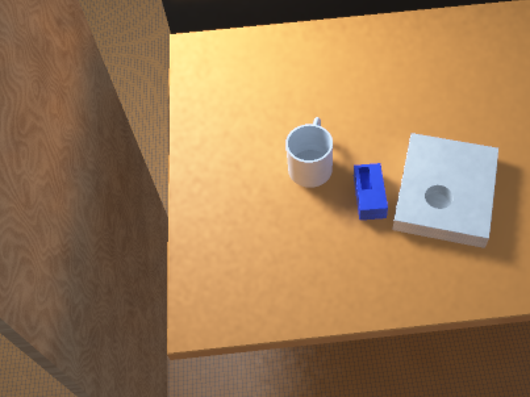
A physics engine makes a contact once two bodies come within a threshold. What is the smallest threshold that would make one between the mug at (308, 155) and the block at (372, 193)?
Approx. 3.9cm.
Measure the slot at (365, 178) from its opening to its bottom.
Approx. 1.8cm.
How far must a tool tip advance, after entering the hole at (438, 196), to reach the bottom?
Approx. 2.7cm.
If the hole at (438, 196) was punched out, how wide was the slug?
Approx. 4.7cm.
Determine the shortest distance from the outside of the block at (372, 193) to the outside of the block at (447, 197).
Approx. 1.3cm.
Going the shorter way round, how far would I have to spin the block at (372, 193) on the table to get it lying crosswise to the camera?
Approx. 88 deg.
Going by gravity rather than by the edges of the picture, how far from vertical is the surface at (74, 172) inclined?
Approx. 0 deg.
